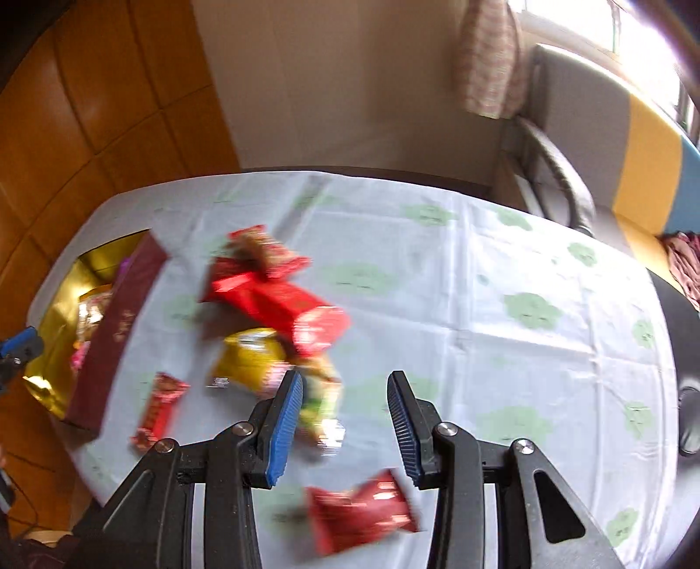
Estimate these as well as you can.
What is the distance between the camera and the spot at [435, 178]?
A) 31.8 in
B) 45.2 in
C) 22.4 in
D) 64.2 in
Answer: B) 45.2 in
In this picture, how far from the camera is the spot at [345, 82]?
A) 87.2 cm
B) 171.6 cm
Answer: A) 87.2 cm
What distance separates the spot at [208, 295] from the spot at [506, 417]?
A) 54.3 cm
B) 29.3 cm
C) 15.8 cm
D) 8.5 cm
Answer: B) 29.3 cm
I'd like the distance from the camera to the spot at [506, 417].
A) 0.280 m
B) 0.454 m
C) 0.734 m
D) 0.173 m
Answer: D) 0.173 m
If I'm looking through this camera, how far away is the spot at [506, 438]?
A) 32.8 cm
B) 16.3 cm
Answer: B) 16.3 cm
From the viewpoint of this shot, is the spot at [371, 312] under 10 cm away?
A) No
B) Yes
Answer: A) No
